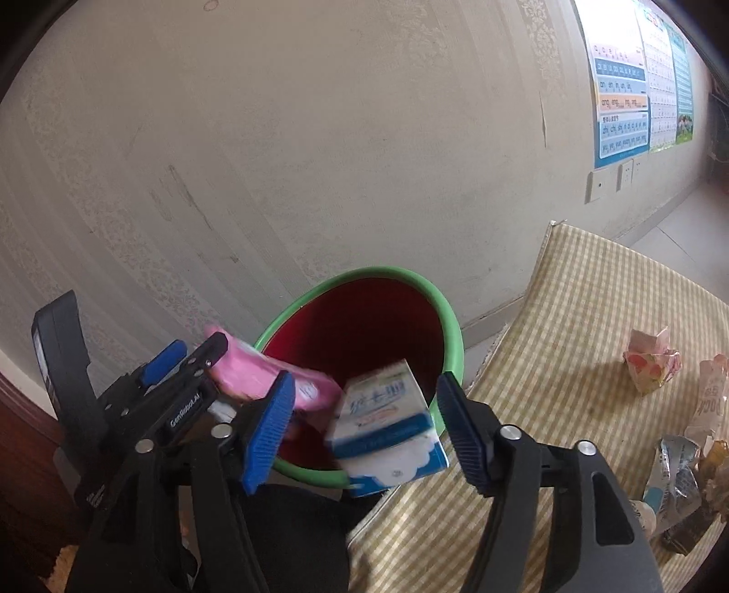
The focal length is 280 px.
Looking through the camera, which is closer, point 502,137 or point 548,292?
point 548,292

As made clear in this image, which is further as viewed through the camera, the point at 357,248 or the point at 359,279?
the point at 357,248

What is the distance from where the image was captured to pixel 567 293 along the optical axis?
0.814 ft

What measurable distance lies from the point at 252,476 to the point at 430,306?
227 mm

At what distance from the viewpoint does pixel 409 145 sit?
13.94 inches

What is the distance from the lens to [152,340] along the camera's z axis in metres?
0.458

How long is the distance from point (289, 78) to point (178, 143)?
166 millimetres

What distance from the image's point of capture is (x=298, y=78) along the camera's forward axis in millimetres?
254

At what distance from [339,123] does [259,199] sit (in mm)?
152

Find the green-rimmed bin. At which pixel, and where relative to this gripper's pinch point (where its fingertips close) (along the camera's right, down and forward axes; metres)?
(364, 273), offset (-0.001, -0.077, 0.205)

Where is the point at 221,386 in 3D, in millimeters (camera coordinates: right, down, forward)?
(-115, 63, 197)

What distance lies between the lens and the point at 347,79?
0.270 metres

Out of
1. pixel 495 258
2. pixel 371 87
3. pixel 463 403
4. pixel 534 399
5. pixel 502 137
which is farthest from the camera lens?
pixel 495 258

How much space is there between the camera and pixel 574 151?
1.325 feet

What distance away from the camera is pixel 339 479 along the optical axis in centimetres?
19.3

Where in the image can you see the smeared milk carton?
(387, 433)

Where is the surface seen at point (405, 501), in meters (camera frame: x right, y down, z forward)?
(0.033, 0.157, 0.187)

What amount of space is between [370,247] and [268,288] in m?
0.189

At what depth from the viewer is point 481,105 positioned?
1.063ft
